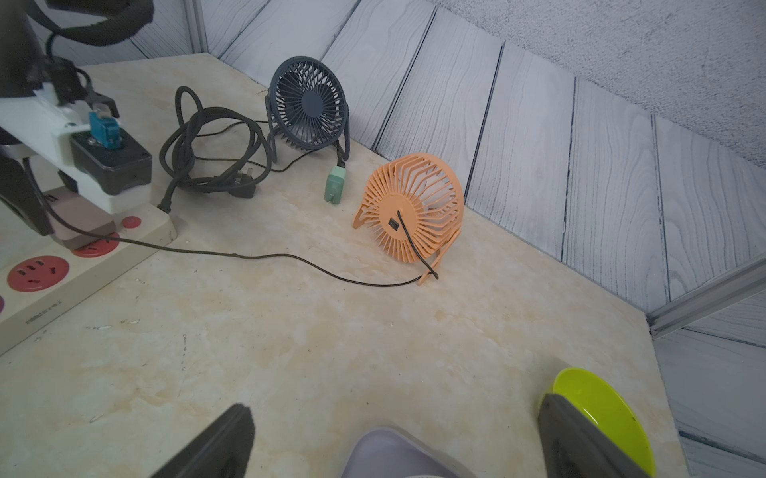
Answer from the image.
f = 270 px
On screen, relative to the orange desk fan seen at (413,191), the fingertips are lower.
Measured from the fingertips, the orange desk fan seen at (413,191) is 277mm away.
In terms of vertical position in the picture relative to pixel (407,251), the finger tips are further down.
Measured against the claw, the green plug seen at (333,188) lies left.
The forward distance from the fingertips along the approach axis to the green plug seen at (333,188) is 353mm.
